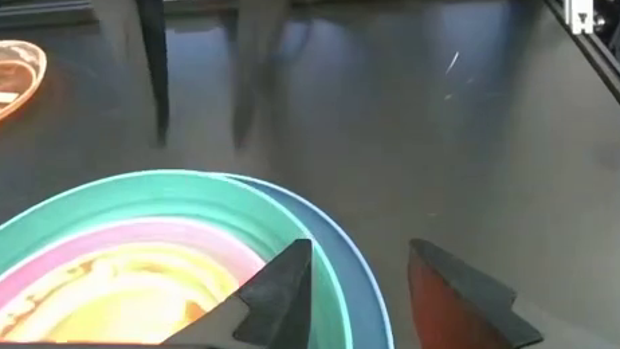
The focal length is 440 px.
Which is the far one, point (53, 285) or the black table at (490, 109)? the black table at (490, 109)
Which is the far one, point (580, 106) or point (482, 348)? point (580, 106)
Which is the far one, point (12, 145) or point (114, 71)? point (114, 71)
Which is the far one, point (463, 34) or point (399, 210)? point (463, 34)
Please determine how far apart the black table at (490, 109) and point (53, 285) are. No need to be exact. ~35 cm
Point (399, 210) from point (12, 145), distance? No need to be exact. ~35 cm
